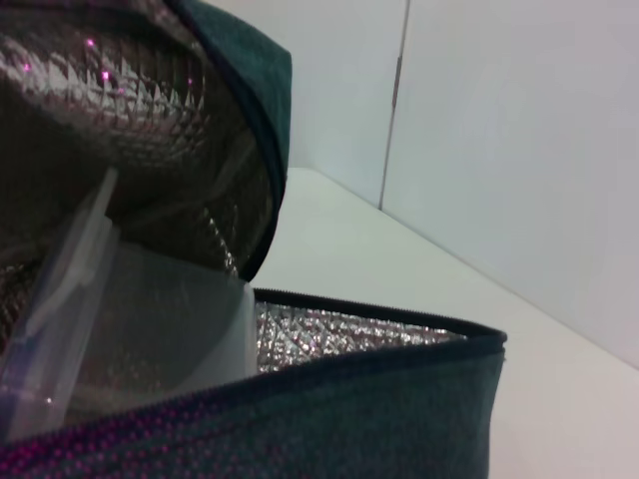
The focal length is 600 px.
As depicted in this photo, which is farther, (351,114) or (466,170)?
(351,114)

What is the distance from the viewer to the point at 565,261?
444mm

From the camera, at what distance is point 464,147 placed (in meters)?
0.50

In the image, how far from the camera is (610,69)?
38.5 cm

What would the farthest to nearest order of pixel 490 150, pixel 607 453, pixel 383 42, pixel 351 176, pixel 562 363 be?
pixel 351 176 → pixel 383 42 → pixel 490 150 → pixel 562 363 → pixel 607 453

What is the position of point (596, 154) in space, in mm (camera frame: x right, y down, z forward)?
(180, -59, 405)

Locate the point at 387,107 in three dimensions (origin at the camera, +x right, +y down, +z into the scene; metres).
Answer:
(0.059, -0.129, 0.576)

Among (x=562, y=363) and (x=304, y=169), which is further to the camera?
(x=304, y=169)

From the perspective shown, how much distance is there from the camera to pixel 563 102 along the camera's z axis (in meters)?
0.42

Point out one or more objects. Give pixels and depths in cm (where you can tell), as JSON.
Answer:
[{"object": "bag", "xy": [348, 420]}, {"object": "clear lunch box", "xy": [129, 323]}, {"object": "pale wall", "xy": [520, 151], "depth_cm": 45.8}]

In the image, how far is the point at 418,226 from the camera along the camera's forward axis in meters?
0.58

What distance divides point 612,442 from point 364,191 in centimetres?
36.2

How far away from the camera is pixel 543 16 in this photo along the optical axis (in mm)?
418

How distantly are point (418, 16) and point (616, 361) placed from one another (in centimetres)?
31.6

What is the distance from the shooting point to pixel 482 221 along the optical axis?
1.657 ft

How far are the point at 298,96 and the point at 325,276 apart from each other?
306mm

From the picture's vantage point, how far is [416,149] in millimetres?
556

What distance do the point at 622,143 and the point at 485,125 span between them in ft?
0.38
